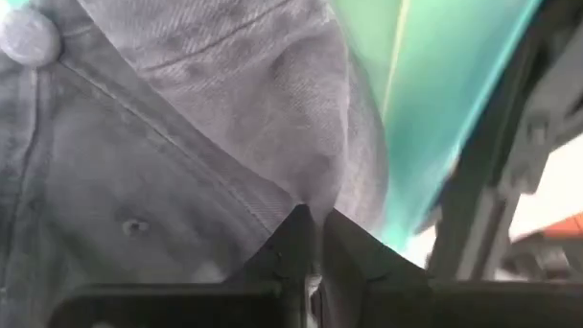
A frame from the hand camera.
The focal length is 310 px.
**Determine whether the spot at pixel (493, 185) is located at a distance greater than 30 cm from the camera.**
no

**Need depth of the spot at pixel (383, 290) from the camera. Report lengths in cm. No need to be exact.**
approx. 6 cm

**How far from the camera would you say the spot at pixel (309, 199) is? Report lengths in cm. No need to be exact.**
approx. 11 cm

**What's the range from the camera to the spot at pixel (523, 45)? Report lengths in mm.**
approx. 116 mm

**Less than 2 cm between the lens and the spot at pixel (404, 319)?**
no

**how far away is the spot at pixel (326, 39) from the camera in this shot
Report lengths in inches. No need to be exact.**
approx. 4 in

